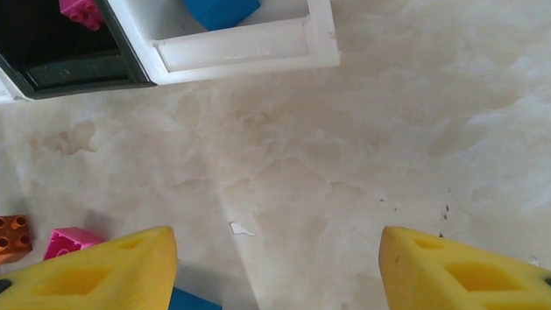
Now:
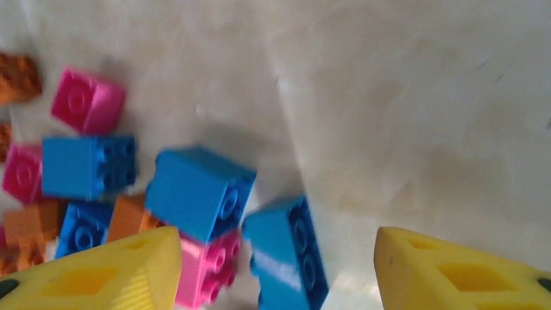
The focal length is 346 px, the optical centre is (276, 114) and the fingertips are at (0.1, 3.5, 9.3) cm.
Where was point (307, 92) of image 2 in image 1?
[255, 231]
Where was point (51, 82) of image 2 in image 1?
[40, 237]
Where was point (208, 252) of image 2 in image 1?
out of view
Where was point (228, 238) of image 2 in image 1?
out of view
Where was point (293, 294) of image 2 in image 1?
out of view
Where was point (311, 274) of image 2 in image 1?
out of view
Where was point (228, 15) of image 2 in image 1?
[188, 171]
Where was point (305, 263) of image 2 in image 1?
out of view
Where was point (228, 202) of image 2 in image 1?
out of view
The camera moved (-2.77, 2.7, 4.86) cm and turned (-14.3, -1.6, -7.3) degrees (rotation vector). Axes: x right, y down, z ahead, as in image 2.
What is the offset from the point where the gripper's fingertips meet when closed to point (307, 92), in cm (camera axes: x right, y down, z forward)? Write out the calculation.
In image 1: (255, 231)
Lens distortion: small
Without the rotation = (255, 231) rotated by (14.3, 1.6, 7.3) degrees = (257, 138)
Disparity in x = 257 - 307 = -50 px
Pixels from centre = 257 - 276 = -19 px
Depth = (focal length * move right - pixels from centre * move ahead) / disparity = (346 * (-2.77) - (-19) * 4.86) / (-50) = (-958.42 - (-92.34)) / (-50) = -866.08 / (-50) = 17.3 cm
Right of the camera = (x - centre x) * depth / focal length = (307 - 276) * 17.3 / 346 = 1.6 cm
Down from the camera = (y - centre y) * depth / focal length = (92 - 114) * 17.3 / 346 = -1.1 cm
From the fingertips = (right, down, depth) - fingertips = (1.6, -1.1, 17.3) - (0.1, 3.5, 9.3) = (1.5, -4.6, 8.0) cm
If I closed now, would that point be between the fingertips? no
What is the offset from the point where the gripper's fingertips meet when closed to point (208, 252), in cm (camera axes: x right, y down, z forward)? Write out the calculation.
In image 1: out of view, so can't triangulate
Depth by eye ~ 16.0 cm
Right of the camera = (x - centre x) * depth / focal length = (208 - 276) * 16.0 / 346 = -3.1 cm
Down from the camera = (y - centre y) * depth / focal length = (252 - 114) * 16.0 / 346 = 6.4 cm
From the fingertips = (right, down, depth) - fingertips = (-3.1, 6.4, 16.0) - (0.1, 3.5, 9.3) = (-3.2, 2.9, 6.7) cm
If I closed now, would that point be between the fingertips? no
